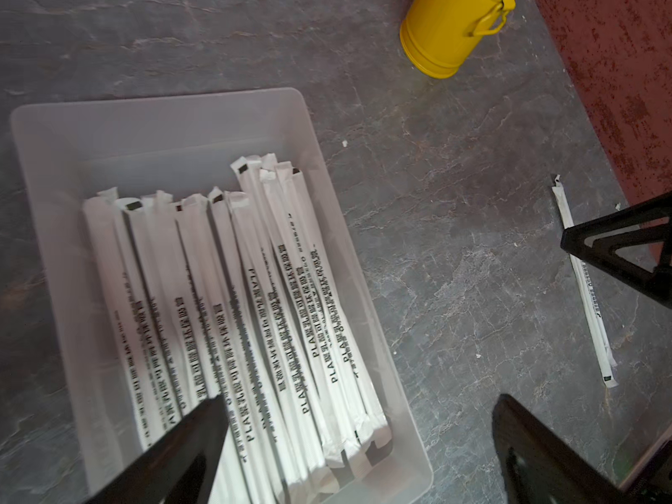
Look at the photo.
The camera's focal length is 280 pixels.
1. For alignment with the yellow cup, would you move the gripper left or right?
right
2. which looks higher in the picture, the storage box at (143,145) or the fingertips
the storage box at (143,145)
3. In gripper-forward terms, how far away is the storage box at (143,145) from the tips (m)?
0.170 m
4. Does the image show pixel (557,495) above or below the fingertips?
below
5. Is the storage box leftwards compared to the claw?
yes
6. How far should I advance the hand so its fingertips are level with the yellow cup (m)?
0.327 m
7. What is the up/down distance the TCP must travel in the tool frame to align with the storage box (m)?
up 0.056 m
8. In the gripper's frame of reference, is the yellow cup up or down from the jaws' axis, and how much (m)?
up 0.152 m
